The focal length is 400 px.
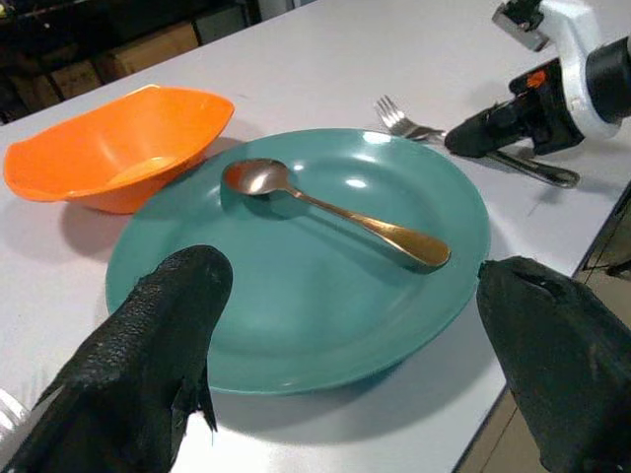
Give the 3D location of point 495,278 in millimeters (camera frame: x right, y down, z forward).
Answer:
(42, 9, 94)

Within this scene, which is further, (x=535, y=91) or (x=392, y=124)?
(x=392, y=124)

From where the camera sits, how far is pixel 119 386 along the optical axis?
0.187 ft

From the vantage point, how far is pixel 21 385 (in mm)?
226

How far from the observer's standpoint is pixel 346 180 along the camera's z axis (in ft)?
0.994

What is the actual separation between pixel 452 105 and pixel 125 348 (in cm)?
39.7

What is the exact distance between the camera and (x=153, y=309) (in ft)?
0.223

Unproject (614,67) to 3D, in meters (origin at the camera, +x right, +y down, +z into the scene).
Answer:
(0.167, -0.097, 0.221)

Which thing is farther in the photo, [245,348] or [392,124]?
[392,124]

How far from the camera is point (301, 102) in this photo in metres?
0.450

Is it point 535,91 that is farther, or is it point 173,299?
point 535,91

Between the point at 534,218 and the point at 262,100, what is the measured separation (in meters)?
0.333

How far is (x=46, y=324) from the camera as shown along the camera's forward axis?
10.11 inches

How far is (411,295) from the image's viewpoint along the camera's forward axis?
216 millimetres

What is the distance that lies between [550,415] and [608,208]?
0.251 meters

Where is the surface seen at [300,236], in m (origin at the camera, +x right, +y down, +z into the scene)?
(-0.011, -0.003, 0.272)

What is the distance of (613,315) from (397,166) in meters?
0.227

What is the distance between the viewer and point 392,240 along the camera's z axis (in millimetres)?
226

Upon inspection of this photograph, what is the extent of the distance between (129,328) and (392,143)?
0.859 ft

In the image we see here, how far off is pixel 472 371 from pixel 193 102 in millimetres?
325

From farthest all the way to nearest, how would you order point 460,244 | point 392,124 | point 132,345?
point 392,124 → point 460,244 → point 132,345

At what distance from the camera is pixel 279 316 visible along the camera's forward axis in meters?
0.226

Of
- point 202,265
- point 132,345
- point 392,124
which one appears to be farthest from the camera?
point 392,124
